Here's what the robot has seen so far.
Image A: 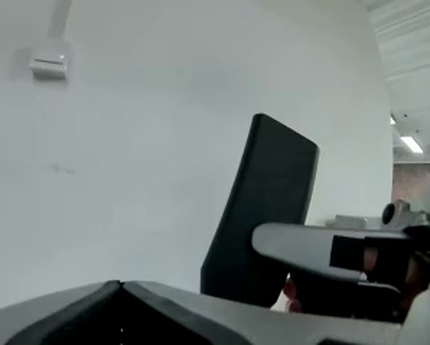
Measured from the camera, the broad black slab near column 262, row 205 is 0.182 meters away.
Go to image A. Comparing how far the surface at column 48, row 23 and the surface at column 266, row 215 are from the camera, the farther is the surface at column 48, row 23.
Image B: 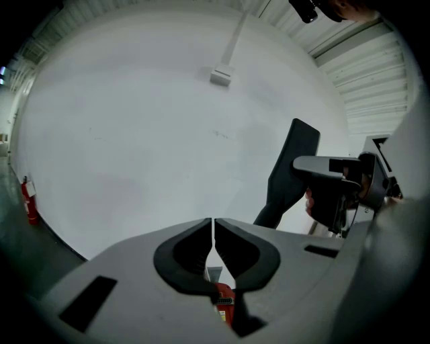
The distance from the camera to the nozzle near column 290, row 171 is 0.143 meters.
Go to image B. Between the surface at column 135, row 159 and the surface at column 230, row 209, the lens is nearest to the surface at column 135, row 159.
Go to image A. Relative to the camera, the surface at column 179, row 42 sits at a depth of 0.595 meters.
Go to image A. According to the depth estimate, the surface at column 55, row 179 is 0.401 meters from the camera.
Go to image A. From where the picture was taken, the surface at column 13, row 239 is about 0.337 meters away.
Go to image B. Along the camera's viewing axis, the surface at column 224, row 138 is 0.386 meters out.
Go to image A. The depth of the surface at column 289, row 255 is 0.141 meters.
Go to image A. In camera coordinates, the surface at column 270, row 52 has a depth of 0.809 meters.
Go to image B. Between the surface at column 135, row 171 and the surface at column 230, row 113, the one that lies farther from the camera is the surface at column 230, row 113.
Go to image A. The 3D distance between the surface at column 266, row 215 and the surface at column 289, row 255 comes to 0.044 meters.
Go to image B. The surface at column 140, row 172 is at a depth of 0.329 meters.
